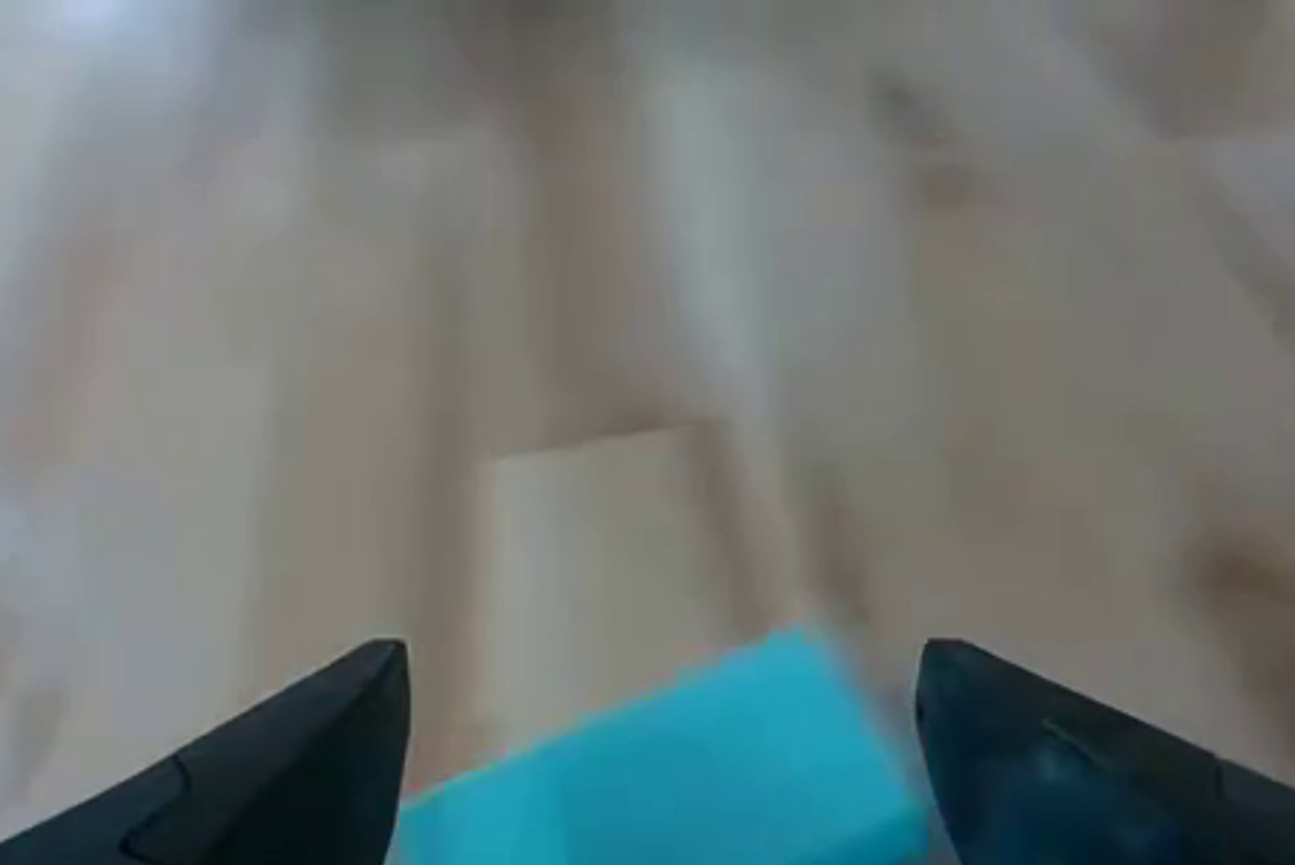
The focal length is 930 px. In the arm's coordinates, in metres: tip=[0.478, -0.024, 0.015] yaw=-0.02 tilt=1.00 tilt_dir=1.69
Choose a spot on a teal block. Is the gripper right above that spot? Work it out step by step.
Teal block: pixel (656, 837)
Where the gripper would land: (687, 726)
Gap right in the image ≈ -0.005 m
Gap up in the image ≈ -0.013 m
Image right, in the arm's axes = (cos(yaw), sin(yaw)) = (cos(-0.02), sin(-0.02)) = (1.000, -0.020)
Image up, in the arm's axes = (-sin(yaw), cos(yaw)) = (0.020, 1.000)
Move = gap right * image right + gap up * image up = -0.005 * (1.000, -0.020) + (-0.013) * (0.020, 1.000) = (-0.005, -0.013) m
New position = tip + move = (0.478, -0.024) + (-0.005, -0.013) = (0.473, -0.037) m
Distance to move = sqrt((-0.005)^2 + (-0.013)^2) = 0.014 m
Lined up (within 0.02 m)? 0.014 < 0.02, so yes
